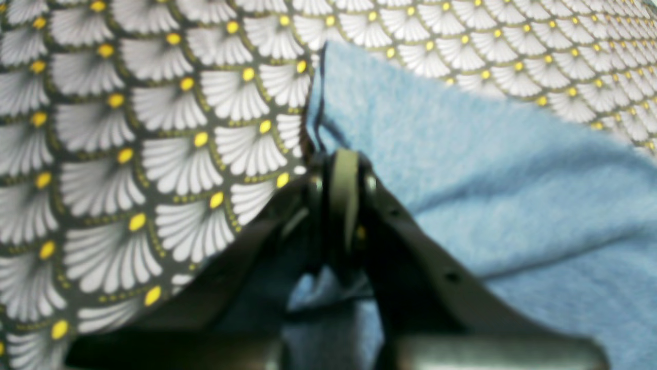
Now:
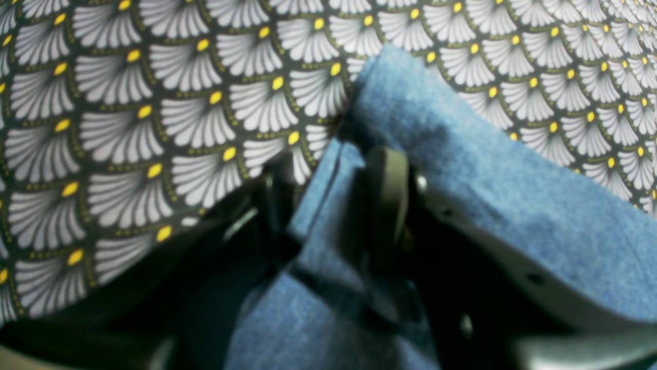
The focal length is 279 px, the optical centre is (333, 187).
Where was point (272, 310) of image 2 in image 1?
out of view
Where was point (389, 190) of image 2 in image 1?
moved
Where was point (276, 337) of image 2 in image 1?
out of view
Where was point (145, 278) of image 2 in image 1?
on the gripper
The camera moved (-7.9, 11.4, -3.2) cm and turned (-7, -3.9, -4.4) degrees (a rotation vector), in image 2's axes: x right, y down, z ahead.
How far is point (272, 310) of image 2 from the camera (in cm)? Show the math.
Same point in image 1: out of view, so can't triangulate
Depth by eye: about 9.8 cm
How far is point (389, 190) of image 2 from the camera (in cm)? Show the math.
Same point in image 1: it moved, so can't triangulate
Depth by eye: about 9.3 cm
